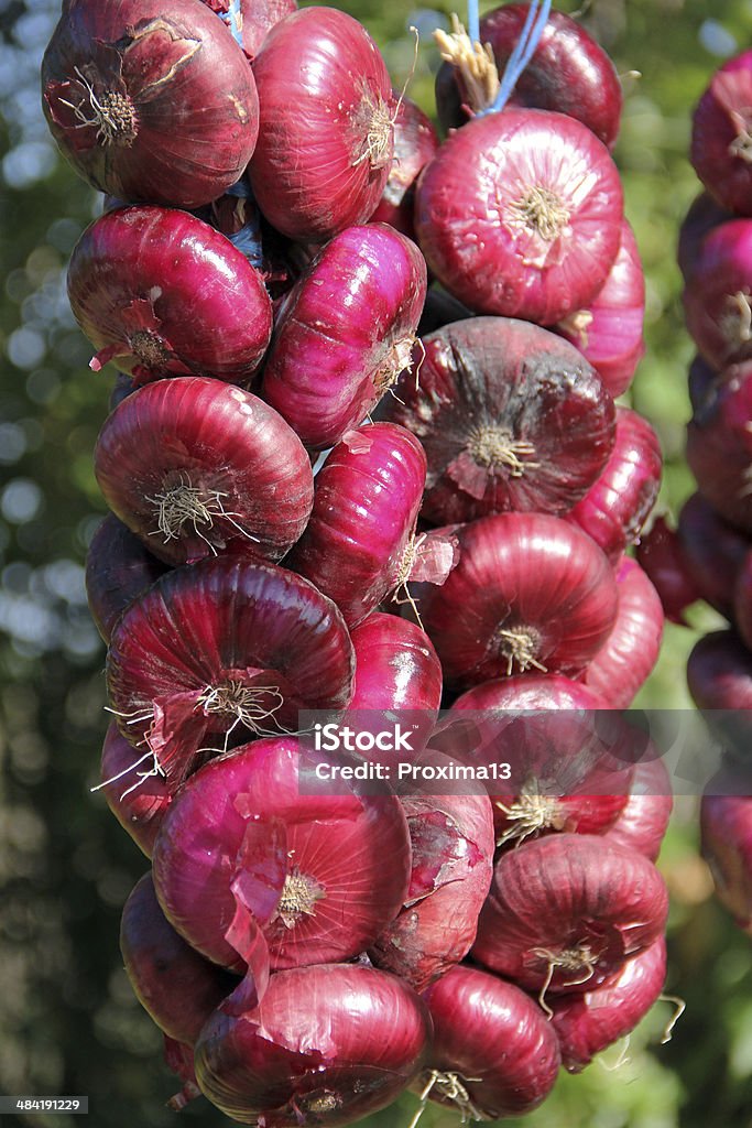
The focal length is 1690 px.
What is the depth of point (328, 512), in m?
0.560
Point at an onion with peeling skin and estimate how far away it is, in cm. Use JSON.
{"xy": [503, 421], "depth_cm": 62.8}
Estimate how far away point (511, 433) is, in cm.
62.9
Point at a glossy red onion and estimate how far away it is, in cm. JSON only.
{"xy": [225, 659], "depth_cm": 54.4}
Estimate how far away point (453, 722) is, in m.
0.624
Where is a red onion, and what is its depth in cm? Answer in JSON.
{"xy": [293, 855], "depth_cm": 54.3}
